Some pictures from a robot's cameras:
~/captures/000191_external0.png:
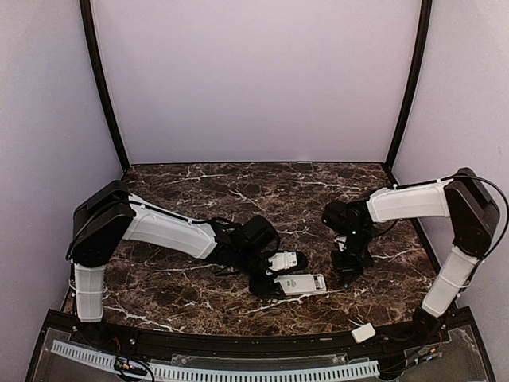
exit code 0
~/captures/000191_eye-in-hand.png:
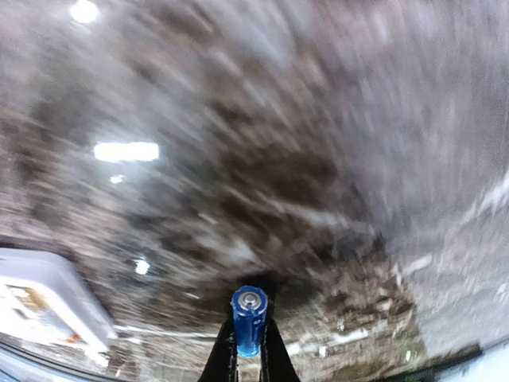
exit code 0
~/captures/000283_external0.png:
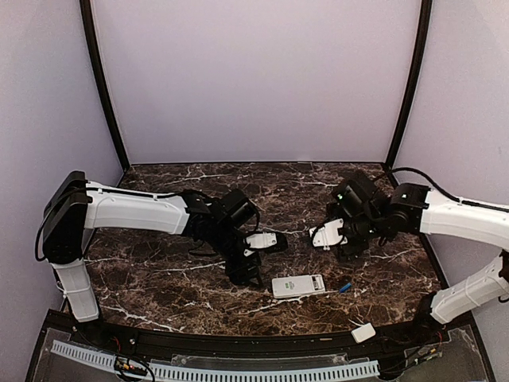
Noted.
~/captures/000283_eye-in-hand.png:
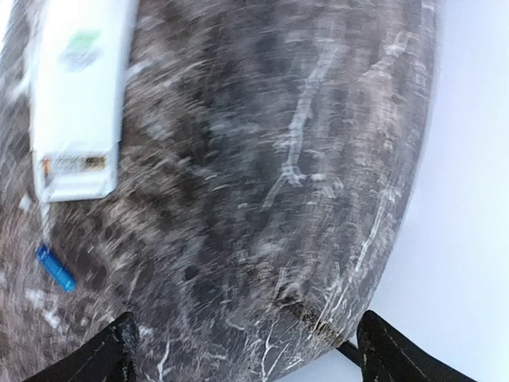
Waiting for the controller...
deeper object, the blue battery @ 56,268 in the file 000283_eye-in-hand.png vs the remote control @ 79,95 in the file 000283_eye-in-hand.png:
The blue battery.
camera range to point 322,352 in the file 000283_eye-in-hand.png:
0.500 metres.
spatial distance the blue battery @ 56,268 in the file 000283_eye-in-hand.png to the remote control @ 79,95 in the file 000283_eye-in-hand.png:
0.125 metres.
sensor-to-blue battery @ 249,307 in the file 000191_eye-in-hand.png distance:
0.076 metres.
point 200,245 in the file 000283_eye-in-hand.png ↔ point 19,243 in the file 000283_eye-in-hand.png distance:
0.153 metres.
